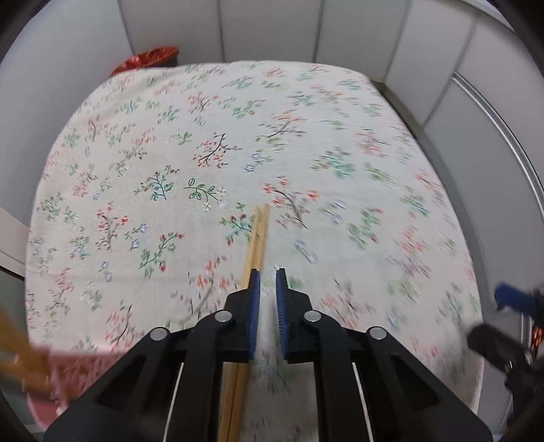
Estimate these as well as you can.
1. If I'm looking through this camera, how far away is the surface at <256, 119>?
Roughly 9.6in
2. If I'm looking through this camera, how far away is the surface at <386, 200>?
Roughly 7.9in
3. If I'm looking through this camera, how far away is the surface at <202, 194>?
Roughly 7.8in
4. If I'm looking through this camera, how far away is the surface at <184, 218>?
Roughly 7.4in
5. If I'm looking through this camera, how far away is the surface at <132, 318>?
Roughly 5.8in
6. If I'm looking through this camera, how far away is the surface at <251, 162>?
Roughly 8.5in
